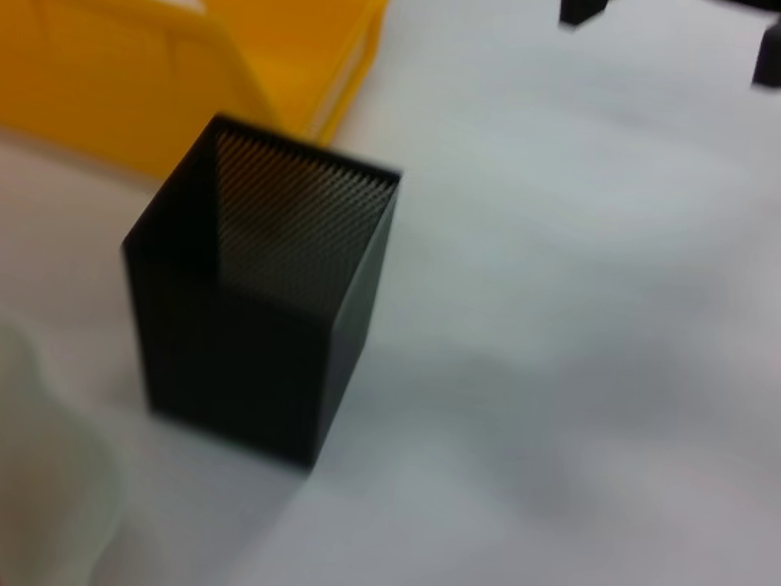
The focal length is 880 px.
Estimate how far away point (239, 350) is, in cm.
29.4
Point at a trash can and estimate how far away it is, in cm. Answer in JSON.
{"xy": [145, 49], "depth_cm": 36.2}
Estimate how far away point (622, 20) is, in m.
0.579
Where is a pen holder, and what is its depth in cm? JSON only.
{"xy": [261, 311], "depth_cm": 27.4}
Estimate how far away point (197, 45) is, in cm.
34.7
